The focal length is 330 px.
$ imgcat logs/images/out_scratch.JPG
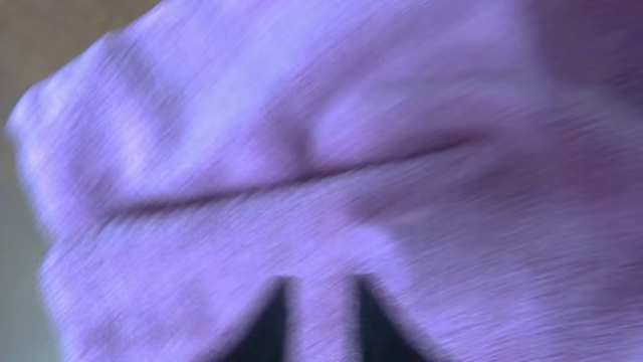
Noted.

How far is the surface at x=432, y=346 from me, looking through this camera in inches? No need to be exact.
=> Approximately 5 inches
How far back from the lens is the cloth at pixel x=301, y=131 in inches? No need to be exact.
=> Approximately 5 inches
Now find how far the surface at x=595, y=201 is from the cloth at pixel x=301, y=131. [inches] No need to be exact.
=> Approximately 5 inches
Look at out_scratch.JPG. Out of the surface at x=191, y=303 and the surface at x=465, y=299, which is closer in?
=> The surface at x=465, y=299
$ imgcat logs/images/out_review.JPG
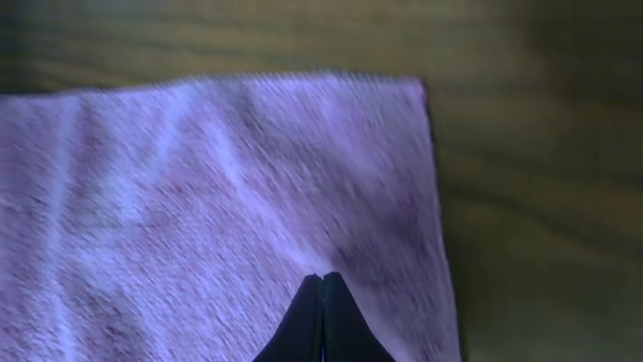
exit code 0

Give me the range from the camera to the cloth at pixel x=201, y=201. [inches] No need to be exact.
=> Approximately 5 inches
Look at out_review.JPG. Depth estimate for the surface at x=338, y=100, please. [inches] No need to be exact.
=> Approximately 5 inches
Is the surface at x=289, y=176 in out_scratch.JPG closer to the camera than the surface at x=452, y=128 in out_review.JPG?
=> No
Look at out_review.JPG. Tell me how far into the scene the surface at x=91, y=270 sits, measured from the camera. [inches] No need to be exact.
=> Approximately 5 inches
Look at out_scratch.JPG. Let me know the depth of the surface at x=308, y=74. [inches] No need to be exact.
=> Approximately 5 inches
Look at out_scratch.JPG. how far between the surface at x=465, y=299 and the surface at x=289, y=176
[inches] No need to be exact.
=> Approximately 3 inches
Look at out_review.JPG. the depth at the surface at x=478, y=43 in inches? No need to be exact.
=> Approximately 4 inches
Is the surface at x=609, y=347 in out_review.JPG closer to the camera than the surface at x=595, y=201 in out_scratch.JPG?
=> Yes
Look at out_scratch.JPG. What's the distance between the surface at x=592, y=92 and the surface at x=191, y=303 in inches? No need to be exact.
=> Approximately 7 inches
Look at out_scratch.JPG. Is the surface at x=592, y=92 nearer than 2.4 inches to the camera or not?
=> No
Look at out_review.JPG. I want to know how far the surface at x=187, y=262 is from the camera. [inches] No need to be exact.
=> Approximately 5 inches
